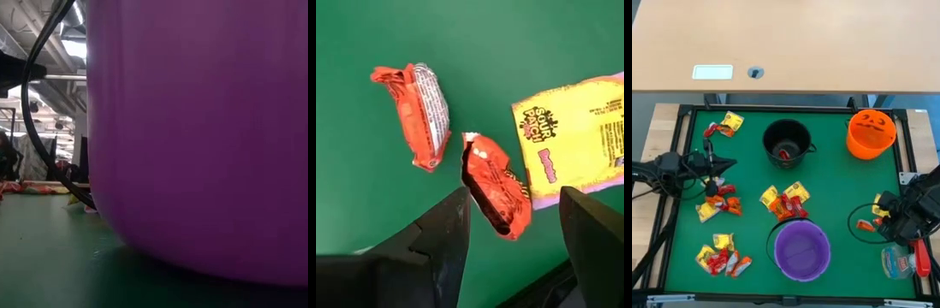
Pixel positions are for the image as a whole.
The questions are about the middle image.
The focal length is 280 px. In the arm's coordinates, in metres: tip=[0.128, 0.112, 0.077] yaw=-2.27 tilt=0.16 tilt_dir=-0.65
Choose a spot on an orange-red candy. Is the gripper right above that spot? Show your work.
Orange-red candy: at (418, 102)
Spot straight below the gripper: (508, 160)
Error right in the picture ≈ -0.053 m
Error up in the picture ≈ 0.037 m
Picture right, in the arm's axes = (cos(yaw), sin(yaw)) = (cos(-2.27), sin(-2.27)) = (-0.644, -0.765)
Picture up, in the arm's axes = (-sin(yaw), cos(yaw)) = (0.765, -0.644)
Move = error right × picture right + error up × picture up = -0.053 × (-0.644, -0.765) + 0.037 × (0.765, -0.644) = (0.062, 0.017) m
Goal = tip + move = (0.128, 0.112) + (0.062, 0.017) = (0.190, 0.129) m
Distance to move = √(0.062² + 0.017²) = 0.064 m
Lined up (within 0.02 m)? 0.064 ≥ 0.02, so no
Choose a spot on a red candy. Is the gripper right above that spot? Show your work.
Red candy: at (495, 196)
Spot straight below the gripper: (508, 160)
Error right in the picture ≈ -0.008 m
Error up in the picture ≈ -0.021 m
Picture right, in the arm's axes = (cos(yaw), sin(yaw)) = (cos(-2.27), sin(-2.27)) = (-0.644, -0.765)
Picture up, in the arm's axes = (-sin(yaw), cos(yaw)) = (0.765, -0.644)
Move = error right × picture right + error up × picture up = -0.008 × (-0.644, -0.765) + (-0.021) × (0.765, -0.644) = (-0.011, 0.020) m
Goal = tip + move = (0.128, 0.112) + (-0.011, 0.020) = (0.117, 0.132) m
Distance to move = √((-0.011)² + 0.020²) = 0.023 m
Lined up (within 0.02 m)? 0.023 ≥ 0.02, so no
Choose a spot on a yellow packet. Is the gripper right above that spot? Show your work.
Yellow packet: at (578, 140)
Spot straight below the gripper: (508, 160)
Error right in the picture ≈ 0.046 m
Error up in the picture ≈ 0.012 m
Picture right, in the arm's axes = (cos(yaw), sin(yaw)) = (cos(-2.27), sin(-2.27)) = (-0.644, -0.765)
Picture up, in the arm's axes = (-sin(yaw), cos(yaw)) = (0.765, -0.644)
Move = error right × picture right + error up × picture up = 0.046 × (-0.644, -0.765) + 0.012 × (0.765, -0.644) = (-0.020, -0.043) m
Goal = tip + move = (0.128, 0.112) + (-0.020, -0.043) = (0.108, 0.069) m
Distance to move = √((-0.020)² + (-0.043)²) = 0.047 m
Lined up (within 0.02 m)? 0.047 ≥ 0.02, so no
